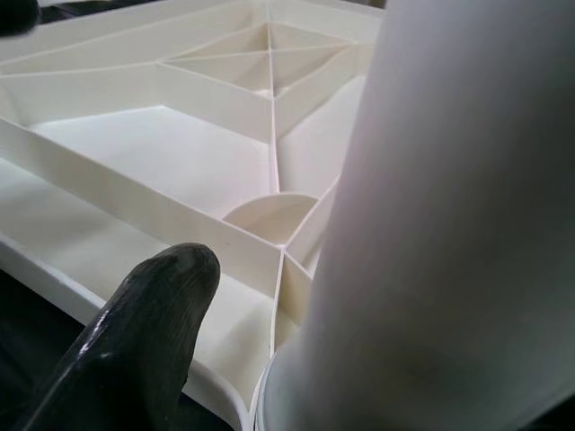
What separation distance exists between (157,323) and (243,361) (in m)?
0.061

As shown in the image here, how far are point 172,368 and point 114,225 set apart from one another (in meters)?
0.118

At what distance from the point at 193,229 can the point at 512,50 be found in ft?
0.393

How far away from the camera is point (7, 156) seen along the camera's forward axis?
19.3 cm

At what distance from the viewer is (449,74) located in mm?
62

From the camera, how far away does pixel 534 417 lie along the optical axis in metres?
0.063

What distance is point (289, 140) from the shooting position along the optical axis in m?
0.234

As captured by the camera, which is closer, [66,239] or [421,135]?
[421,135]

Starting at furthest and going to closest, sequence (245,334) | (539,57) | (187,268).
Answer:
1. (245,334)
2. (187,268)
3. (539,57)

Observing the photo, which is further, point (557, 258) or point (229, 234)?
point (229, 234)

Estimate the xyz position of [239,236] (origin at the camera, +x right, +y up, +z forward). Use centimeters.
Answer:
(-1.8, -1.0, 13.4)

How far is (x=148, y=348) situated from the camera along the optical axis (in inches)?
2.41

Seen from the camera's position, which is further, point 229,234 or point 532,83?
point 229,234

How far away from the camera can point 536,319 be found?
6.0 cm

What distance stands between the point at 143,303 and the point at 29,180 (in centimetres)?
16.4

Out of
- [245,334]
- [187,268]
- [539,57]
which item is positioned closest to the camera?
[539,57]

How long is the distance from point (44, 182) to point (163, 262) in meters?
0.148

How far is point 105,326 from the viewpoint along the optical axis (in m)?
0.061

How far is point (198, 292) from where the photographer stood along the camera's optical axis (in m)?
0.080

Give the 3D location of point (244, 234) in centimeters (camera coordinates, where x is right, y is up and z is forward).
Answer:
(-1.6, -0.9, 13.3)

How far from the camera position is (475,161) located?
0.059 meters

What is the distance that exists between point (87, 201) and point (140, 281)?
12.8 cm

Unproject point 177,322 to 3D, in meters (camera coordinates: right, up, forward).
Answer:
(-0.022, -0.022, 0.070)
